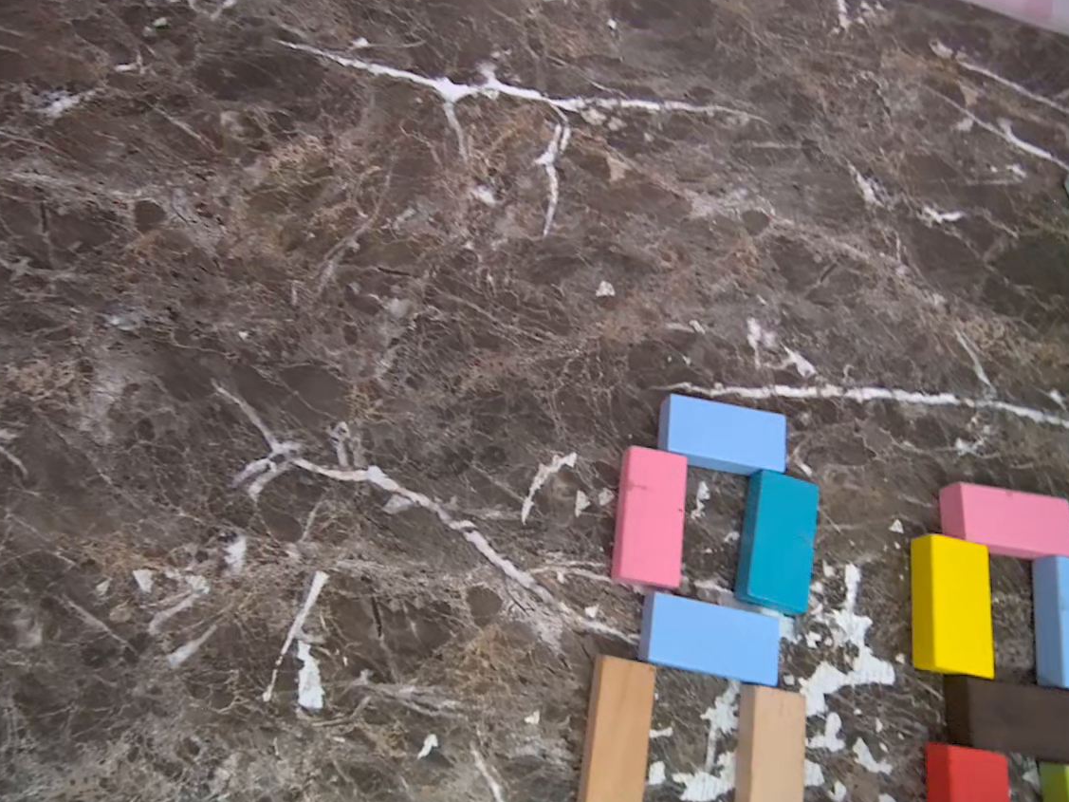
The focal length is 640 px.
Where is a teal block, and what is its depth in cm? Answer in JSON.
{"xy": [782, 501], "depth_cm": 30.9}
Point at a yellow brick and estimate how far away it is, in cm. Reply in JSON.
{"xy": [952, 601], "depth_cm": 30.5}
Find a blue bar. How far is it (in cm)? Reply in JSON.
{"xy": [693, 636], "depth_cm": 28.6}
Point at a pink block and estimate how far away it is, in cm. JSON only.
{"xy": [1022, 525], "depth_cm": 32.0}
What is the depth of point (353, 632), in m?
0.284
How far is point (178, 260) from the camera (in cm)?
32.0
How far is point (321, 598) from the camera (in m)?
0.286
